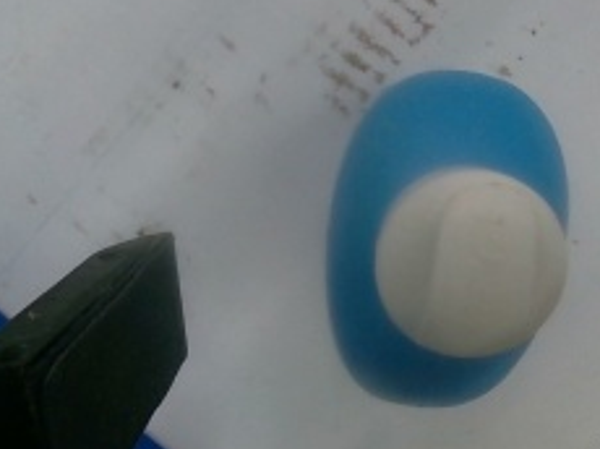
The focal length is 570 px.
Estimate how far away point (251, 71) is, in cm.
27.2
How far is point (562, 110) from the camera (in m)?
0.276
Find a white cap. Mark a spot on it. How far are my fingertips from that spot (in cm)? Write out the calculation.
Where the fingertips would meet: pixel (419, 257), depth: about 11.4 cm
White cap: pixel (473, 238), depth: about 8.3 cm
Ahead = object depth - fingertip depth = 8.3 - 11.4 = -3.1 cm
Right of the fingertips: about 0.5 cm
Down from the fingertips: about -0.5 cm
Straight-line distance = sqrt(ahead^2 + right^2 + down^2) = sqrt((-3.1)^2 + 0.5^2 + (-0.5)^2) = 3.2 cm
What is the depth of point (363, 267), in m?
0.107
